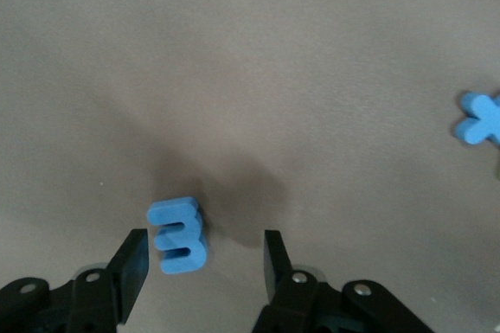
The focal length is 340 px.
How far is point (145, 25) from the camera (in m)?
0.144
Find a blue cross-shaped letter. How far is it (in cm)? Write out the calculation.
Pixel: (481, 127)
Endpoints: (477, 93), (477, 143)
Span in the image = 143 - 93 = 50 px
Actual span: about 2.2 cm
Depth = focal length * actual span / span in the image = 340 * 2.2 / 50 = 15.0 cm
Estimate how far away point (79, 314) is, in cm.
8.8
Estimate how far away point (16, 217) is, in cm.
16.6
